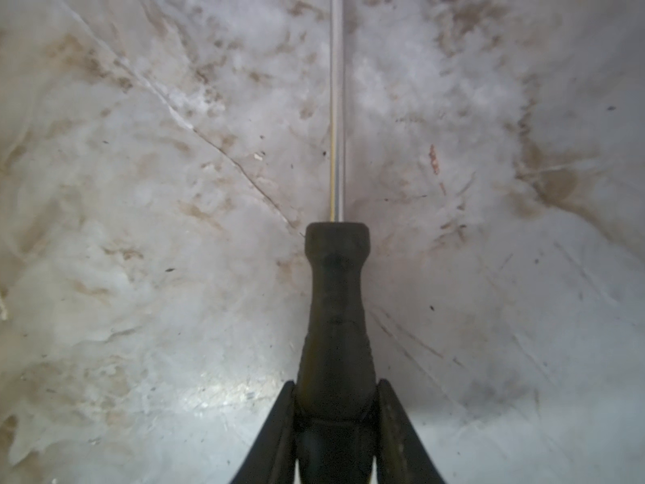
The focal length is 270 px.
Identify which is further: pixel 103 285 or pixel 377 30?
pixel 103 285

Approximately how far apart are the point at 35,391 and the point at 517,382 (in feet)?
0.63

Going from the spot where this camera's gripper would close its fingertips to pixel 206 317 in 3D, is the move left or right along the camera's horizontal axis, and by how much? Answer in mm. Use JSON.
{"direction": "left", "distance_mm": 49}

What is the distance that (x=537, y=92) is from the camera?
0.281 feet

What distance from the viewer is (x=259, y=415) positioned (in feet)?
0.36

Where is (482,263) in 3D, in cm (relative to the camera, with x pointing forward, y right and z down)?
(9.3, 5.7, 0.7)

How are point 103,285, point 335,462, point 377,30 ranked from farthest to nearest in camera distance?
point 103,285
point 377,30
point 335,462

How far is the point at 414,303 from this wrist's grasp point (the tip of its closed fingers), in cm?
4.1

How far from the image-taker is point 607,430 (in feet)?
0.31

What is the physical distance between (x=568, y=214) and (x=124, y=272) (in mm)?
163

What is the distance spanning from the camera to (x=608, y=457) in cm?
9.5

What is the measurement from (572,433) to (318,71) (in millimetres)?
153

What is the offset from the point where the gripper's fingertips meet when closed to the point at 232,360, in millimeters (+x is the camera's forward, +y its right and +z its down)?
(13, -39, -6)

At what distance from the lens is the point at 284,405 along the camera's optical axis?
0.07 metres

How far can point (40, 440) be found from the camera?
122 millimetres

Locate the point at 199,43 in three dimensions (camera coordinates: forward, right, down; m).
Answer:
(0.097, -0.043, -0.066)

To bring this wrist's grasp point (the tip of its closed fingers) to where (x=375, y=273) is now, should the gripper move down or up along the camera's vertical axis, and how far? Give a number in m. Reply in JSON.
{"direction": "up", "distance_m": 0.039}

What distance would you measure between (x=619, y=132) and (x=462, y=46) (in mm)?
58

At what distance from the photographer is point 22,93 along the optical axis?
107mm

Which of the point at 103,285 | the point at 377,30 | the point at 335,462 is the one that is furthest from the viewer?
the point at 103,285

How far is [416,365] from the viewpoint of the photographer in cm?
10.0

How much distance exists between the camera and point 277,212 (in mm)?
100

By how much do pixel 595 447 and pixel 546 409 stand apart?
0.02m

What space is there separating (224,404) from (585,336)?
0.14 metres

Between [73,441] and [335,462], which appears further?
[73,441]

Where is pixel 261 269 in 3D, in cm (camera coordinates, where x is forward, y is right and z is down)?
(10.3, -2.3, 1.0)

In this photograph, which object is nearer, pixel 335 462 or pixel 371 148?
pixel 335 462
